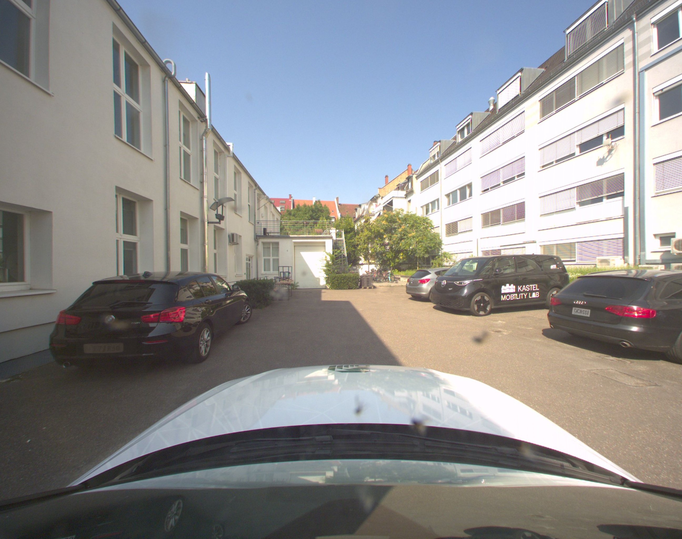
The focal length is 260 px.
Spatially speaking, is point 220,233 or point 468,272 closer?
point 468,272

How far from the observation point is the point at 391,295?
45.0ft

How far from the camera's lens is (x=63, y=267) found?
492 cm

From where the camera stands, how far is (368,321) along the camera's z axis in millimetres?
7114

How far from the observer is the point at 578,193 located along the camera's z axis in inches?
561

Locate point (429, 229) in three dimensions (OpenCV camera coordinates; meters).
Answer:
(8.52, -3.87, 26.11)

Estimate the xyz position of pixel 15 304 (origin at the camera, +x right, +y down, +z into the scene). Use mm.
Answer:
(-5372, 582, 4156)

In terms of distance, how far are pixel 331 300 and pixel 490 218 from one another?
1628 centimetres

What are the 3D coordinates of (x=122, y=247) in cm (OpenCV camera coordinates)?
(-601, -55, 688)

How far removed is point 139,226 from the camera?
24.6 ft

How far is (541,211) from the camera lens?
1630 cm

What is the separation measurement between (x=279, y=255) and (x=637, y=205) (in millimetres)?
20354

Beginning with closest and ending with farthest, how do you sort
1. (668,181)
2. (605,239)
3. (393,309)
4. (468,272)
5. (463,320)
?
(463,320) → (468,272) → (393,309) → (668,181) → (605,239)

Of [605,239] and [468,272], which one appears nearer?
[468,272]

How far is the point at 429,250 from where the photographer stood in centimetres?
2818

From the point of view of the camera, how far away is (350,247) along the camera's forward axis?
100ft

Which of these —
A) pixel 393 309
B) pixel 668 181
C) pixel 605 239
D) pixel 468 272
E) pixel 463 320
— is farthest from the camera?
pixel 605 239

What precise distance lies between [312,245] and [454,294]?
13727 mm

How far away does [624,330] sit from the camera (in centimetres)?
392

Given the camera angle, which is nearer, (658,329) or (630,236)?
(658,329)

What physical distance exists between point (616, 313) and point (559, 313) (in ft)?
2.92

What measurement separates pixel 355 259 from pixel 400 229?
7.66 m

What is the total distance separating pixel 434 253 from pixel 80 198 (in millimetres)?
28214
